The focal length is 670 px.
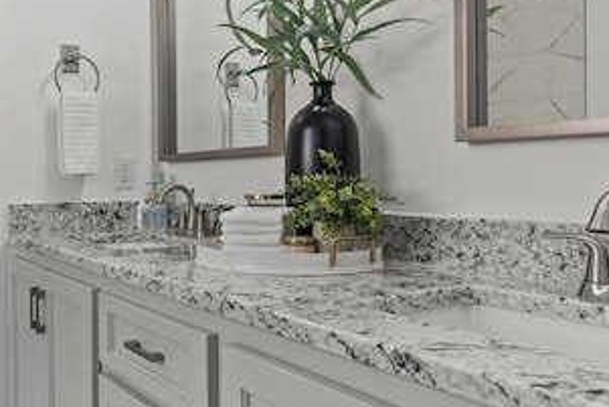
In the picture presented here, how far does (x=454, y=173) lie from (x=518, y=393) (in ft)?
2.67

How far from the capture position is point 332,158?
1.39 meters

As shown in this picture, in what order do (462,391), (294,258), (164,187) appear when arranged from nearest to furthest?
(462,391), (294,258), (164,187)

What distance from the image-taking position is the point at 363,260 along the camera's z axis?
1321mm

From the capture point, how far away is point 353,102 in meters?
1.60

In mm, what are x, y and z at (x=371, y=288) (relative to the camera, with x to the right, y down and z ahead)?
(100, 133, 1116)

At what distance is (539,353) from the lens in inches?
28.8

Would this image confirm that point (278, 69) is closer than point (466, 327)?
No

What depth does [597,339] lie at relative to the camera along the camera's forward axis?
1.03 m

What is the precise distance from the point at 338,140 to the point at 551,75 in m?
0.40

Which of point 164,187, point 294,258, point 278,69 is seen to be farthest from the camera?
point 164,187

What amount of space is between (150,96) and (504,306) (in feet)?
4.93

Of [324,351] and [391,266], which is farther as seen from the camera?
[391,266]

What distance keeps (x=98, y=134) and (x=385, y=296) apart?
1.33 meters

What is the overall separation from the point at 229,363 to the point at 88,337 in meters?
0.55

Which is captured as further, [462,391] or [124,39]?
[124,39]

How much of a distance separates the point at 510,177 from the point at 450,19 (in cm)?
33

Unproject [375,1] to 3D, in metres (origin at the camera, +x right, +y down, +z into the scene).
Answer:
(0.15, -0.44, 1.48)

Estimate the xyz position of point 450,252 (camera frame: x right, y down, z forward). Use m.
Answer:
(0.27, 0.09, 1.37)

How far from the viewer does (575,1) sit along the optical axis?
1.21 m

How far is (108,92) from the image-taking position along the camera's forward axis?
218 centimetres

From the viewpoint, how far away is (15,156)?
1970 millimetres

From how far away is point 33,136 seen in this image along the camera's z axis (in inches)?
78.8
